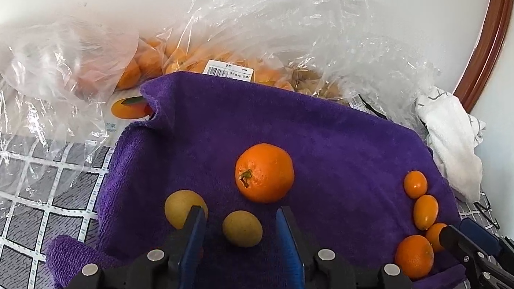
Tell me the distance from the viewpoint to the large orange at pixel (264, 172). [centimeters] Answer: The camera sees the large orange at pixel (264, 172) at a depth of 14.5 centimeters.
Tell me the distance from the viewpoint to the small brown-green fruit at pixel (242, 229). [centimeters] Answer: The camera sees the small brown-green fruit at pixel (242, 229) at a depth of 13.1 centimeters.
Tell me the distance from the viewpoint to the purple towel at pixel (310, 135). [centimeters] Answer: The camera sees the purple towel at pixel (310, 135) at a depth of 23.7 centimeters.
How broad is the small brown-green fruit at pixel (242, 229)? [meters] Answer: A gripper closing on the small brown-green fruit at pixel (242, 229) needs an opening of about 0.025 meters.
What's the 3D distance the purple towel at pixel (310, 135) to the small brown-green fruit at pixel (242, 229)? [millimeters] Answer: The estimated distance from the small brown-green fruit at pixel (242, 229) to the purple towel at pixel (310, 135) is 146 millimeters.
